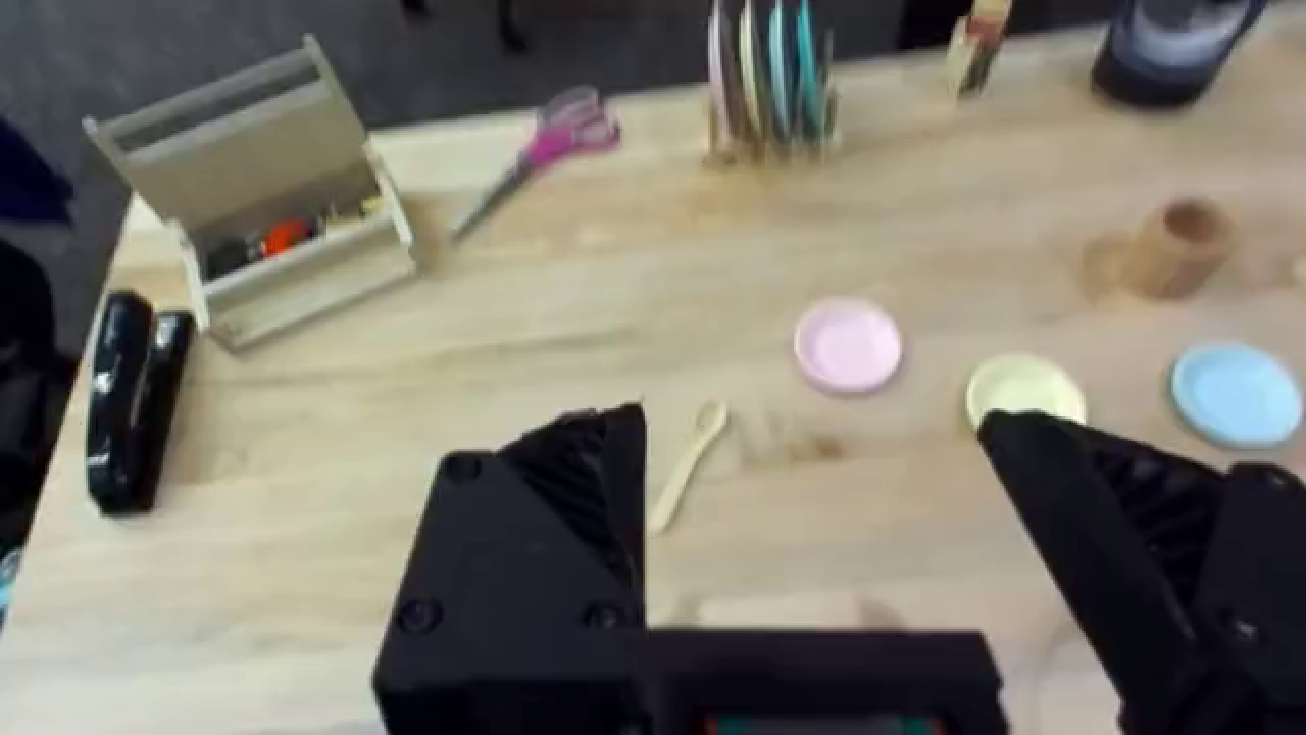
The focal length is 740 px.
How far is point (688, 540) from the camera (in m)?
0.52
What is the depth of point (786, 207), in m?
0.65
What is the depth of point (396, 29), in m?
2.06
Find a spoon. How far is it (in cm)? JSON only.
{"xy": [715, 415], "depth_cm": 55.8}
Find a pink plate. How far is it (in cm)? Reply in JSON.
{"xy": [845, 335], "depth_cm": 57.4}
